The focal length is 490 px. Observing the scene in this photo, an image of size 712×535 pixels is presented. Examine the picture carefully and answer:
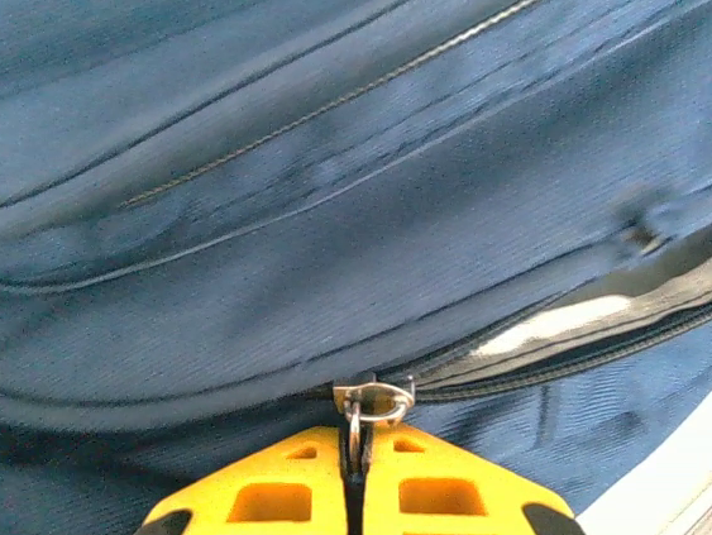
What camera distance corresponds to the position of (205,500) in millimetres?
65

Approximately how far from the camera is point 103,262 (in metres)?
0.091

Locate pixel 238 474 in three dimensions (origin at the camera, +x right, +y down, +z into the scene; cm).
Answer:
(-1.7, 3.1, 7.2)

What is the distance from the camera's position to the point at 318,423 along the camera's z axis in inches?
3.81

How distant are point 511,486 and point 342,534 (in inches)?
0.98

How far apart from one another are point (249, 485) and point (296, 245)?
0.042 metres

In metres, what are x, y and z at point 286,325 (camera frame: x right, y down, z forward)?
(-0.012, 0.010, 0.088)

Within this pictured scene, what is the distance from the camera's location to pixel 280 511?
7.3cm

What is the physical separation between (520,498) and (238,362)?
0.165 ft

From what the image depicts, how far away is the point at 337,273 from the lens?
91 millimetres

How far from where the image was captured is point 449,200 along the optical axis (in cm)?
9.4

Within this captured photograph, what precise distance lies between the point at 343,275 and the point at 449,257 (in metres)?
0.020

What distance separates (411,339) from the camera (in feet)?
0.296

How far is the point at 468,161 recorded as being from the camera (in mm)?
95

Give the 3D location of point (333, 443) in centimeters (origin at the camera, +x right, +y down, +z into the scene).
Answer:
(-0.4, 2.9, 8.1)

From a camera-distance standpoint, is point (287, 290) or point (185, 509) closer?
point (185, 509)

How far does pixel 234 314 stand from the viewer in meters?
0.090

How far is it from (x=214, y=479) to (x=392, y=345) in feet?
0.122

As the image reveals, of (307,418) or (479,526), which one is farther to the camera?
(307,418)

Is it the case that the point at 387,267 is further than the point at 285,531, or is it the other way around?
the point at 387,267

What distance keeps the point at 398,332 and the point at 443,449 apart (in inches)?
0.85
